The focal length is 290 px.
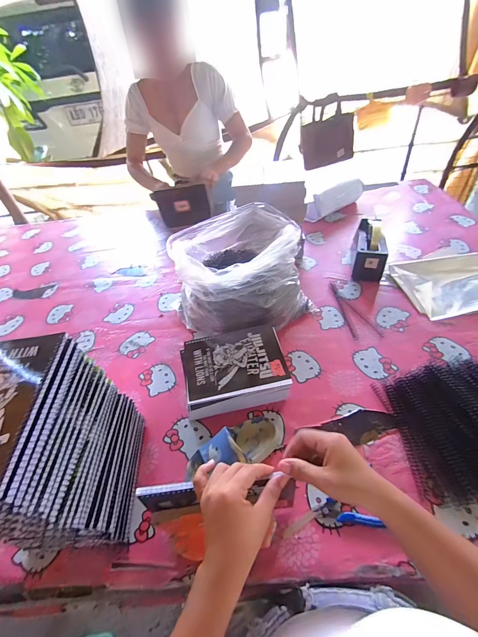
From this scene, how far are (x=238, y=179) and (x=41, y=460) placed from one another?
1756 mm

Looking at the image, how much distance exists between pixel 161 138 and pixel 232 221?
0.760 metres

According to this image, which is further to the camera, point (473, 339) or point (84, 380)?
point (473, 339)

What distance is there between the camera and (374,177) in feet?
5.702

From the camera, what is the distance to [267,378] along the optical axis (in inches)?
22.13

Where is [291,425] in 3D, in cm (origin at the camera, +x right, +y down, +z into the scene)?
(10.0, 20.4, 55.8)

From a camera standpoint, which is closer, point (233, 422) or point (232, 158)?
point (233, 422)

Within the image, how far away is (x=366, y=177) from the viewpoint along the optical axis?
1.728 meters

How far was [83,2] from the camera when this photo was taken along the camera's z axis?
1.304 meters

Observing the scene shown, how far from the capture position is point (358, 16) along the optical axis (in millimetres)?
1453

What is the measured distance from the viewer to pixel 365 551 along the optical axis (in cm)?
41.9

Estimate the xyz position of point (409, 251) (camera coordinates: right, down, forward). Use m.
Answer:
(0.532, -0.209, 0.915)

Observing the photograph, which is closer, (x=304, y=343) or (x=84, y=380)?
(x=84, y=380)

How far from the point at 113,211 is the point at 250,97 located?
1.060 m

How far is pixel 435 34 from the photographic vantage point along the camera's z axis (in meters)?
1.436

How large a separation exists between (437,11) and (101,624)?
2937 mm

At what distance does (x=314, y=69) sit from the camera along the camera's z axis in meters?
1.557

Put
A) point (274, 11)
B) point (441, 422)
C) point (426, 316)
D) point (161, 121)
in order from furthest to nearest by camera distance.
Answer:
point (274, 11) > point (161, 121) > point (426, 316) > point (441, 422)

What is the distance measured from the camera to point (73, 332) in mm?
783

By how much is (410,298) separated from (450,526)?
50.3 centimetres

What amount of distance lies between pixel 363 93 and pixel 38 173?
1.830m

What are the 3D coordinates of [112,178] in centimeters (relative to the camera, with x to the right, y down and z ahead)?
(-78.8, -87.1, 182.4)

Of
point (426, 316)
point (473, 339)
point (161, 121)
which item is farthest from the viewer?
point (161, 121)
